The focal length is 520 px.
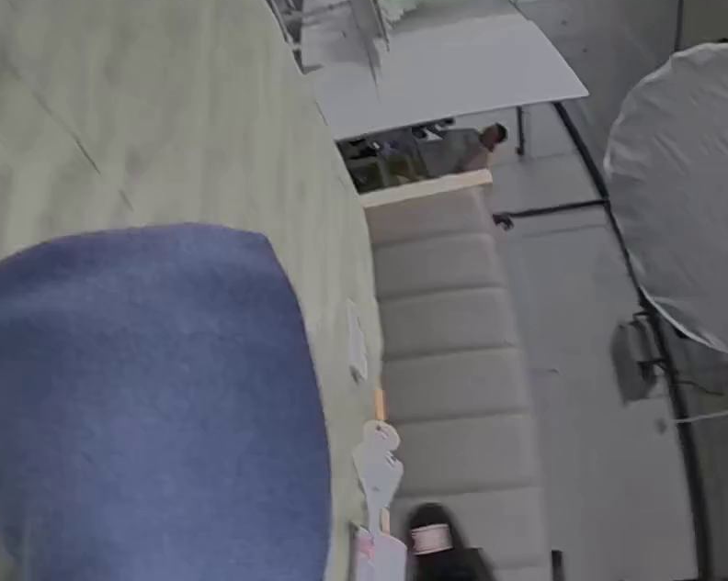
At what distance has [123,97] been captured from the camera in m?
0.317

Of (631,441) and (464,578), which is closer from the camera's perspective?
(464,578)

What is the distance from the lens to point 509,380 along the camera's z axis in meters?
1.173

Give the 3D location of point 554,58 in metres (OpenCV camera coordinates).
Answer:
(1.289, -1.468, 3.113)

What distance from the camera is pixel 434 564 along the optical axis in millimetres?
307

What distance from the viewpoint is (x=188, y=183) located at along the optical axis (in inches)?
15.66

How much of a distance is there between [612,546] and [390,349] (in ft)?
21.589

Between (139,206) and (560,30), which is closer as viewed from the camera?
(139,206)

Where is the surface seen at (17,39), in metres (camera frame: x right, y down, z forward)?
(-0.168, -0.142, 0.214)

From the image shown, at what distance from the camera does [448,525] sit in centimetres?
32.4

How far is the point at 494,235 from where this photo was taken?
139.8 centimetres

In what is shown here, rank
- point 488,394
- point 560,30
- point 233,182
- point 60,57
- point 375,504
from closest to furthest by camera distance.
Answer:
1. point 60,57
2. point 233,182
3. point 375,504
4. point 488,394
5. point 560,30

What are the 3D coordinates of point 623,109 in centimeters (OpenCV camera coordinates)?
(80.3, -54.2, 144.4)

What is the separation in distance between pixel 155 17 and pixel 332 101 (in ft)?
10.109

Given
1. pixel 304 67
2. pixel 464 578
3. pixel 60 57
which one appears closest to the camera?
pixel 60 57

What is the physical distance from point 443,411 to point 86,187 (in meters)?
1.018

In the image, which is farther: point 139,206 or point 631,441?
point 631,441

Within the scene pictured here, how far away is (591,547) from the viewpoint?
20.010 ft

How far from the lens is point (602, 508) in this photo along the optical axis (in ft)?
20.682

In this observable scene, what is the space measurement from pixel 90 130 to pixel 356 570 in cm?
73.4

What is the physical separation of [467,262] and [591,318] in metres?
7.135

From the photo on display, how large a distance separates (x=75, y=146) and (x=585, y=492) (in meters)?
7.504

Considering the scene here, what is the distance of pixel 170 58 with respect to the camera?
411 millimetres
